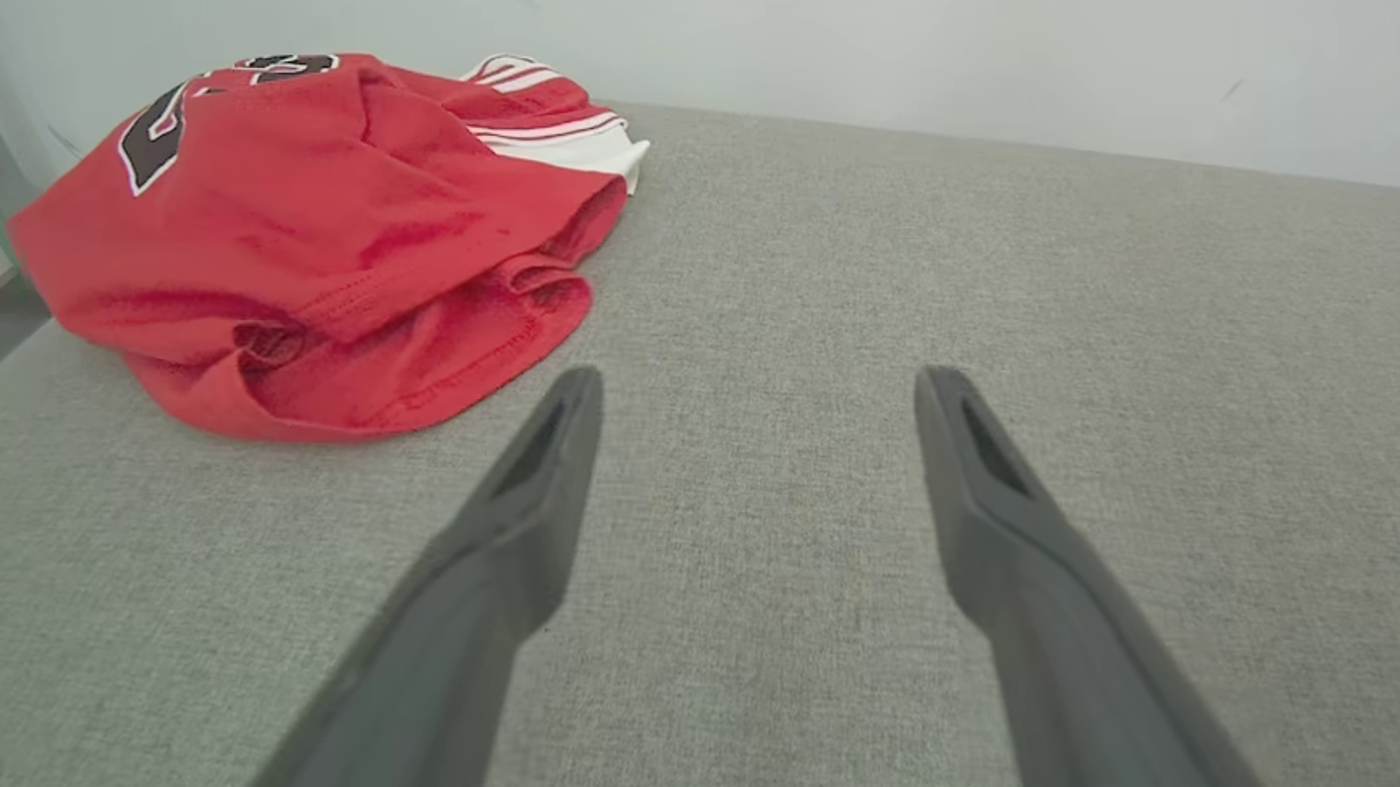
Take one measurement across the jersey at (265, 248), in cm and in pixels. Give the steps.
Physical size ≈ 20.5 cm
Endpoints: (13, 248), (597, 248)
Size in pixels = 597 - 13 = 584 px
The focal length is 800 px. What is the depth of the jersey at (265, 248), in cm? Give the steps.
Depth = focal length * physical size / size in pixels = 800 * 20.5 / 584 = 28.1 cm
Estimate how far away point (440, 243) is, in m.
0.284
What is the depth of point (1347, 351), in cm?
30.4
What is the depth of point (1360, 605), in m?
0.220
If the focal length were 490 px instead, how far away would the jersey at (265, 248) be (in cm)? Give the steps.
Depth = focal length * physical size / size in pixels = 490 * 20.5 / 584 = 17.2 cm
